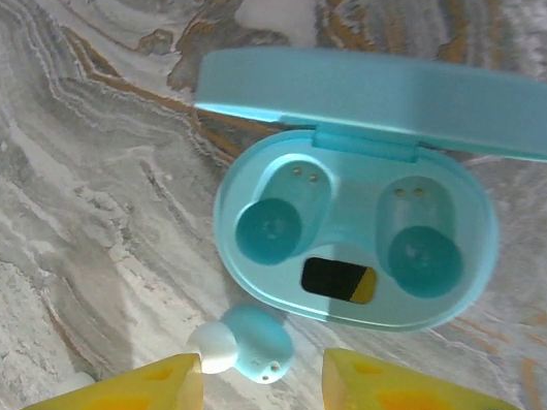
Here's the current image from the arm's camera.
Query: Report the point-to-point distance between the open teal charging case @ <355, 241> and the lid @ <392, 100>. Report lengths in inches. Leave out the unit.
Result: 1.4
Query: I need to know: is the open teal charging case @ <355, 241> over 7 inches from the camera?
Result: no
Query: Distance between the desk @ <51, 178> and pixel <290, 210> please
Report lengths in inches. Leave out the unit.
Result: 2.9
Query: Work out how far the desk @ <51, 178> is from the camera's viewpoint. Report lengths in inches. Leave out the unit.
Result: 4.6
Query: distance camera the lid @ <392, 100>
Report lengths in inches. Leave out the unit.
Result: 2.3
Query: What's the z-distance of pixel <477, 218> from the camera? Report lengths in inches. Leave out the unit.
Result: 3.2
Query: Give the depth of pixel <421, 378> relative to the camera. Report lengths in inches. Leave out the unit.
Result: 3.0
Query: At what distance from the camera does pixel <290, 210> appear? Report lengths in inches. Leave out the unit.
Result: 3.5
